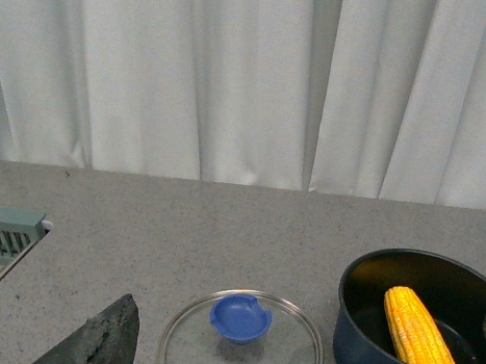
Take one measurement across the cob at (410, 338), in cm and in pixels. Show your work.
Physical size ≈ 4.4 cm
Opposite edges: (394, 347), (435, 326)
Size in the image = sqrt((435 - 394)^2 + (347 - 326)^2) = 46 px
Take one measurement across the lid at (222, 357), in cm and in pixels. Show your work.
Physical size ≈ 16.5 cm
Opposite edges: (158, 357), (322, 357)
Size in the image = 322 - 158 = 164 px
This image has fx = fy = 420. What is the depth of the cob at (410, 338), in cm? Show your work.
Depth = focal length * physical size / size in the image = 420 * 4.4 / 46 = 40.2 cm
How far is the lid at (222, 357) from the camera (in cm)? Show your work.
Depth = focal length * physical size / size in the image = 420 * 16.5 / 164 = 42.3 cm
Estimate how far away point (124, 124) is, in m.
0.703
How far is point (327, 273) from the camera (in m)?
0.551
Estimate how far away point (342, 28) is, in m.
0.575
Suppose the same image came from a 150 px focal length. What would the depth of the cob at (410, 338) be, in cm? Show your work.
Depth = focal length * physical size / size in the image = 150 * 4.4 / 46 = 14.3 cm
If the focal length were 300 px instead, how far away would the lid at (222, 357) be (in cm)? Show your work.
Depth = focal length * physical size / size in the image = 300 * 16.5 / 164 = 30.2 cm
